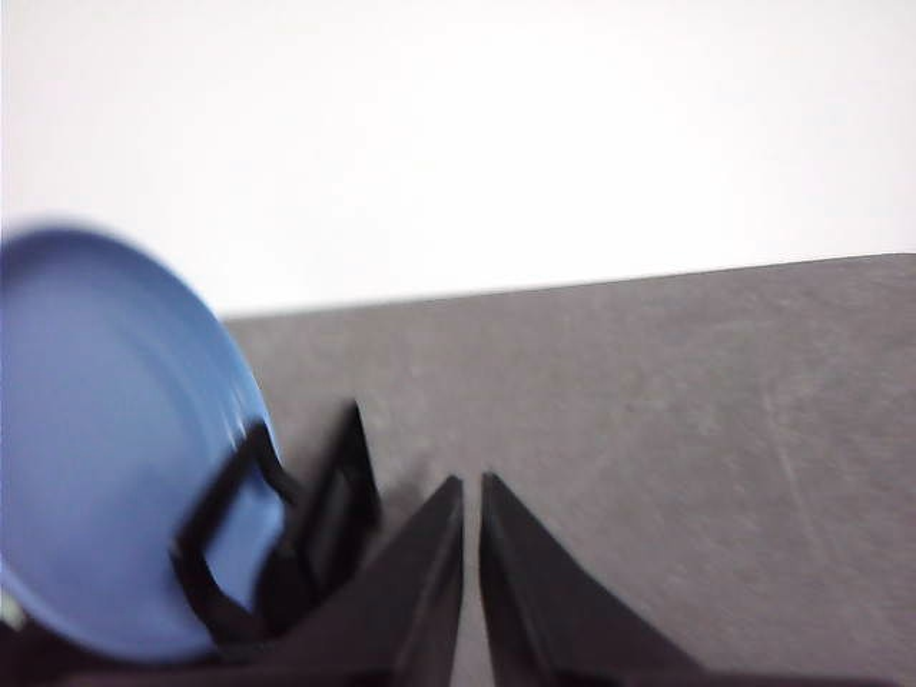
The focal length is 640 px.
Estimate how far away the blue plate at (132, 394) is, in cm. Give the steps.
Physical size: about 19.3 cm
Opposite edges: (133, 249), (133, 659)
Size in pixels = 659 - 249 = 410 px
Depth = focal length * physical size / size in pixels = 640 * 19.3 / 410 = 30.1 cm
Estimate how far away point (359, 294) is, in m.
0.757
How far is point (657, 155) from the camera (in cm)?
67.5
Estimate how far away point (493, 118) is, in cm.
66.8
